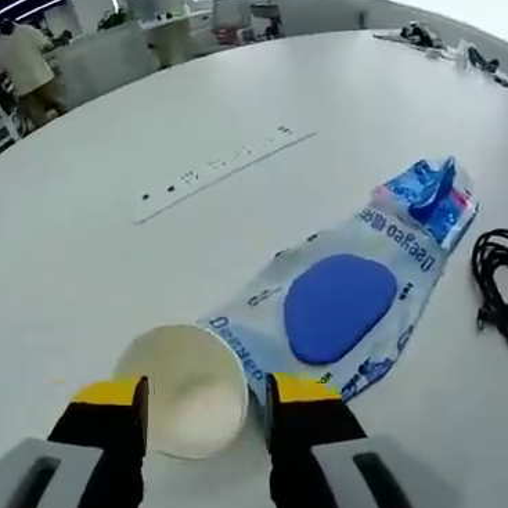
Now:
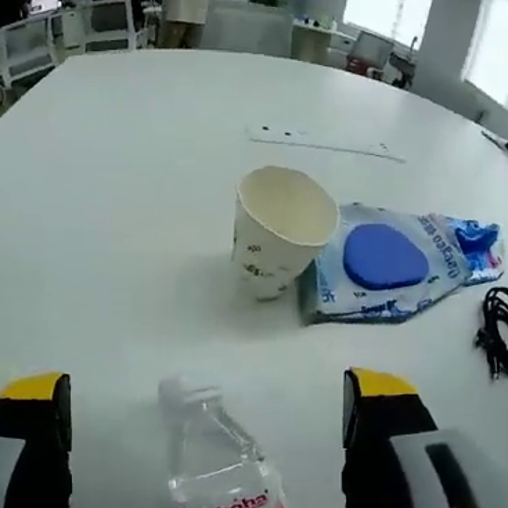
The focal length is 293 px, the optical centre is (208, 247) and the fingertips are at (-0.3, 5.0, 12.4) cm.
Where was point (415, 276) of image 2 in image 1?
[383, 302]
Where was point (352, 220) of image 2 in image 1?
[284, 279]
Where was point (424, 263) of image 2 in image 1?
[388, 277]
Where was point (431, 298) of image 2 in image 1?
[411, 322]
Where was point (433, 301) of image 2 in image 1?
[415, 322]
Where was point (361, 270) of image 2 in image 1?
[316, 347]
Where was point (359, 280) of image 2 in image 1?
[317, 361]
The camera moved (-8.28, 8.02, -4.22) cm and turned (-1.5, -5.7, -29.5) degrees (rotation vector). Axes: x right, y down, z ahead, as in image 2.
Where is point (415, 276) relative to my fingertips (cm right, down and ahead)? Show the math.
In image 1: (383, 302)
Lens distortion: too large to triangulate
Estimated depth: about 23.1 cm
Right of the camera: about 20.2 cm
Down from the camera: about 2.8 cm
Offset = (right, down, depth) - fingertips = (20.2, 2.8, 23.1) - (-0.3, 5.0, 12.4) = (20.5, -2.2, 10.7) cm
Between the fingers? no
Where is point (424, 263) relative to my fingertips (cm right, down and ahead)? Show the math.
In image 1: (388, 277)
Lens distortion: too large to triangulate
Estimated depth: about 24.3 cm
Right of the camera: about 22.5 cm
Down from the camera: about 1.7 cm
Offset = (right, down, depth) - fingertips = (22.5, 1.7, 24.3) - (-0.3, 5.0, 12.4) = (22.8, -3.3, 11.9) cm
Between the fingers? no
